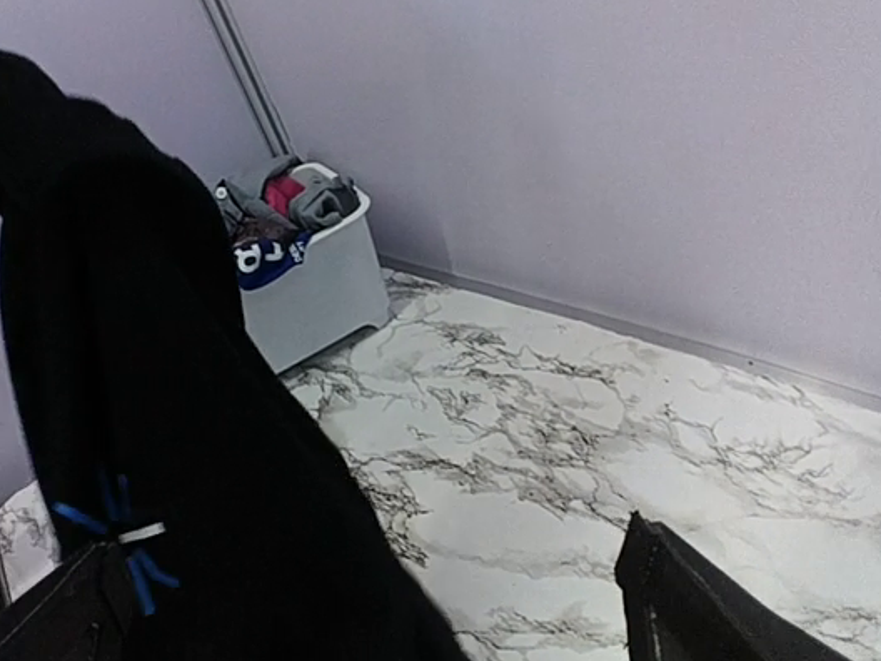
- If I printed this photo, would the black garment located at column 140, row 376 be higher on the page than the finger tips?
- Yes.
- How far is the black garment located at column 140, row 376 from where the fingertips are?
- Roughly 9.5 centimeters.
